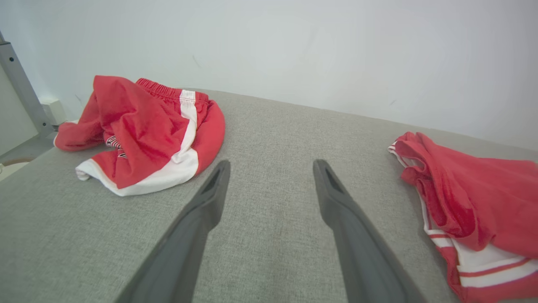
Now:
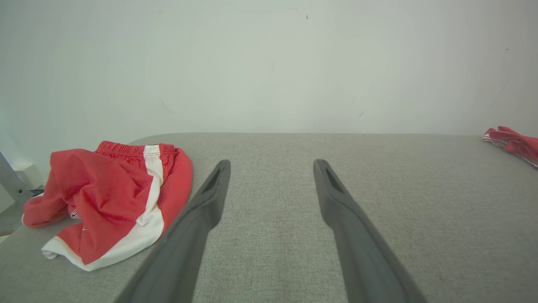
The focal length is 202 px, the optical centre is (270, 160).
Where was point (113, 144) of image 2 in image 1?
[151, 83]
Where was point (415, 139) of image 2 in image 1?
[449, 136]
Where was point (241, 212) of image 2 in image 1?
[272, 169]
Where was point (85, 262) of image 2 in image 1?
[118, 187]
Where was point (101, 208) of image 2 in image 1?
[139, 138]
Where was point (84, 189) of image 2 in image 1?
[124, 116]
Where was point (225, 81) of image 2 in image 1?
[262, 44]
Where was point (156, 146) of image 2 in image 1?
[192, 92]
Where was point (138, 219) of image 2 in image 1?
[173, 156]
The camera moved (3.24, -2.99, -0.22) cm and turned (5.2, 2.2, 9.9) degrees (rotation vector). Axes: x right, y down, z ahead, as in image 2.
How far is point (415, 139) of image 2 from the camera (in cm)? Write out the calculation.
In image 1: (449, 136)
Lens distortion: too large to triangulate
Depth by eye ≈ 43.3 cm
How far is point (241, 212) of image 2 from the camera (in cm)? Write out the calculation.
In image 1: (272, 169)
Lens distortion: small
With the camera's turn undone = (272, 169) rotated by (-5.2, -2.2, -9.9) degrees = (267, 188)
Shift in x = 267 − 241 = 26 px
Pixels from centre = 267 − 270 = -3 px
Depth = (focal length × move right − pixels from centre × move ahead) / shift = (202 × 3.24 − (-3) × (-0.22)) / 26 = (654.48 − 0.66) / 26 = 653.82 / 26 = 25.1 cm
